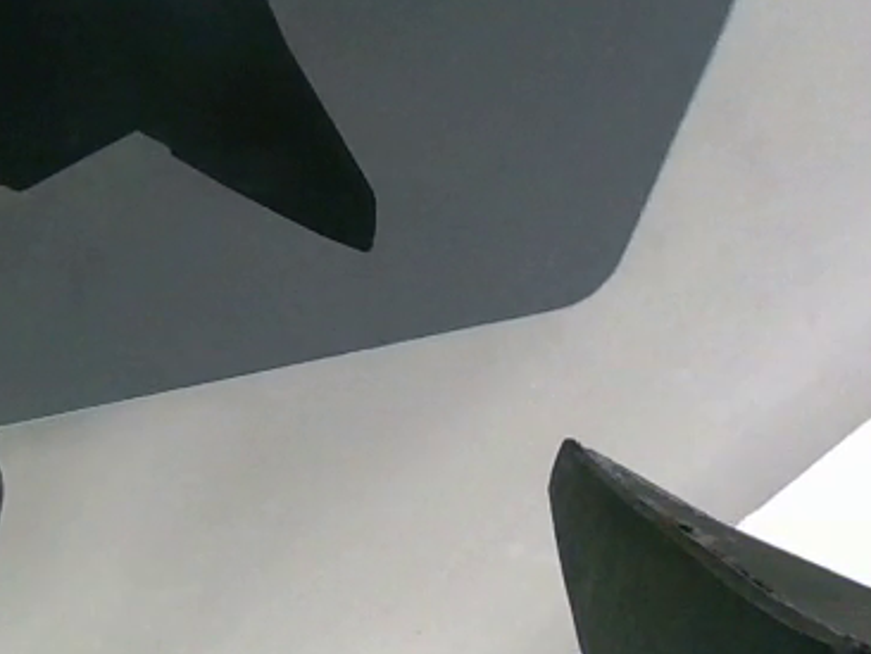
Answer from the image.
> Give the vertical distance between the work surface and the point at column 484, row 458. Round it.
0.00 m
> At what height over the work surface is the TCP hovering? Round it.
0.02 m
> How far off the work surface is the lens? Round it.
0.11 m
